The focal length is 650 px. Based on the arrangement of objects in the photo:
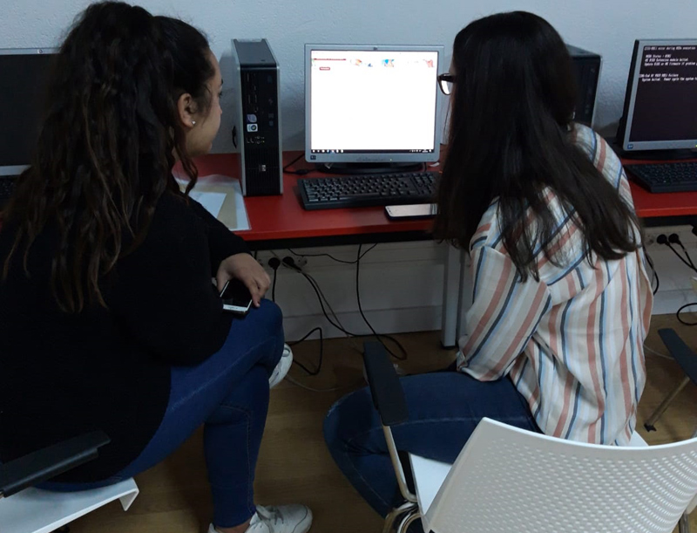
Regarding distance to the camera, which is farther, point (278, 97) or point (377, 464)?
point (278, 97)

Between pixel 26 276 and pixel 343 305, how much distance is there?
144cm

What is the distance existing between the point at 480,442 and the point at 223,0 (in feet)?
5.11

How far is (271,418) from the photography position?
80.1 inches

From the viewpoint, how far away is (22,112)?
174 cm

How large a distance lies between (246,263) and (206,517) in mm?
693

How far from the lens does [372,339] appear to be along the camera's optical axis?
2420 mm

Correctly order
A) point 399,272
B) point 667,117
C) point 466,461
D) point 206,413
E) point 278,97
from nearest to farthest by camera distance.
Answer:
1. point 466,461
2. point 206,413
3. point 278,97
4. point 667,117
5. point 399,272

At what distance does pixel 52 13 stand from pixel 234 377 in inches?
48.5

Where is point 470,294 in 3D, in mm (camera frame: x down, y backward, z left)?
(96, -2266, -424)

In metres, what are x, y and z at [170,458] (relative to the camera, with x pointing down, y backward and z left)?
(0.55, -1.88, 0.51)

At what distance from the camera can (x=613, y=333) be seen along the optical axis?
1173 millimetres

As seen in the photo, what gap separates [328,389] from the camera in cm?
217

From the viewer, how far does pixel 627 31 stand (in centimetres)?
213

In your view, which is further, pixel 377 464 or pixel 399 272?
pixel 399 272

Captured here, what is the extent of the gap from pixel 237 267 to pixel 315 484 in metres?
0.68

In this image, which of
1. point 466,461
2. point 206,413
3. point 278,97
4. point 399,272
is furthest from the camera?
point 399,272

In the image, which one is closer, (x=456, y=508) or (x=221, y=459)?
(x=456, y=508)

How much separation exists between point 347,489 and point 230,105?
1.19 m

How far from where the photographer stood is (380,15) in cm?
200

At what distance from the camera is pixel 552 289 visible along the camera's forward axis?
1.12 m

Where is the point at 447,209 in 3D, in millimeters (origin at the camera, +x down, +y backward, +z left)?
(-114, -1316, -199)

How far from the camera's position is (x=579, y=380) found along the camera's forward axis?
3.85 feet
